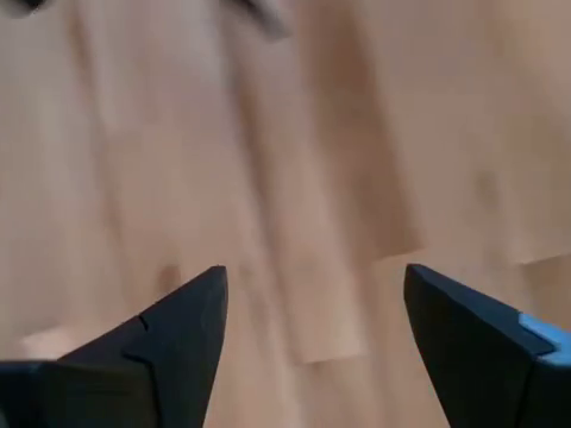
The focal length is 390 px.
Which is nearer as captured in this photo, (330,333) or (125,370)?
(125,370)

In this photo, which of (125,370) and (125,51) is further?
(125,51)

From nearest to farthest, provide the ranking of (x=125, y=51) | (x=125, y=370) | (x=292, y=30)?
(x=125, y=370)
(x=292, y=30)
(x=125, y=51)

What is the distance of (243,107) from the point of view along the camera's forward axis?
23.1 cm

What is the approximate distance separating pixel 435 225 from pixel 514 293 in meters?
0.052

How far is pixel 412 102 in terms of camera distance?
0.212 meters

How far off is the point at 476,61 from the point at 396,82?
42mm

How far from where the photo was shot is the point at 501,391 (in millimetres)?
66

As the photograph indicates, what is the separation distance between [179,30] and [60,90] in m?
0.092

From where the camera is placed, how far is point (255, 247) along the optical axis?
0.740ft

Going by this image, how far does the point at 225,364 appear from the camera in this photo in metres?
0.226

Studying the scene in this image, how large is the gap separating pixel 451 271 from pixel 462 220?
28 millimetres

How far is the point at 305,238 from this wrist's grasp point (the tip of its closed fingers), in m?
0.111

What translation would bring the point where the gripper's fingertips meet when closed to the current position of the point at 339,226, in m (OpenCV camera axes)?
(0.020, -0.012, 0.108)

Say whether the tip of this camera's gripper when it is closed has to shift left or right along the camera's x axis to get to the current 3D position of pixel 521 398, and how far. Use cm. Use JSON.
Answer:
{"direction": "right", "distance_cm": 2.8}

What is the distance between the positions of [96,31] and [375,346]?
264 mm

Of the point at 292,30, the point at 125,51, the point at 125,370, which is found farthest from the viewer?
the point at 125,51

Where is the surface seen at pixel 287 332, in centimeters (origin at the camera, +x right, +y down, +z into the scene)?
(0.1, 6.7, 22.0)

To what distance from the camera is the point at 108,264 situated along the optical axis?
0.800 ft

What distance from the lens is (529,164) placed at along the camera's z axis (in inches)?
7.85

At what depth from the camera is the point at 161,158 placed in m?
0.240

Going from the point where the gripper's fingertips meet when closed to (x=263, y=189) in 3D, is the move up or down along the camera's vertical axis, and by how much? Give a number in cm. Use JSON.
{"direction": "up", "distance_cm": 3.3}

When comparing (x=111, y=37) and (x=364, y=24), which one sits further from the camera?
(x=111, y=37)

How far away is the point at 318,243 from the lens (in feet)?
0.717

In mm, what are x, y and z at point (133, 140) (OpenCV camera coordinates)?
(-96, -46, 244)

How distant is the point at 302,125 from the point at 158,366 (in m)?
0.182

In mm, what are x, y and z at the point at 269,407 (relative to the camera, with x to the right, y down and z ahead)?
(-9, 111, 220)
